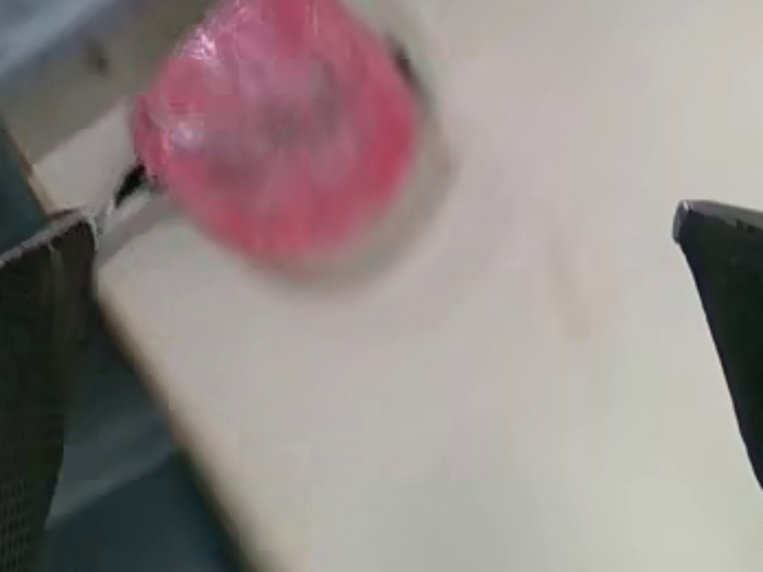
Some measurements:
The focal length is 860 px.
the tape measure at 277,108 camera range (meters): 0.19
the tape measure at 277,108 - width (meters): 0.06
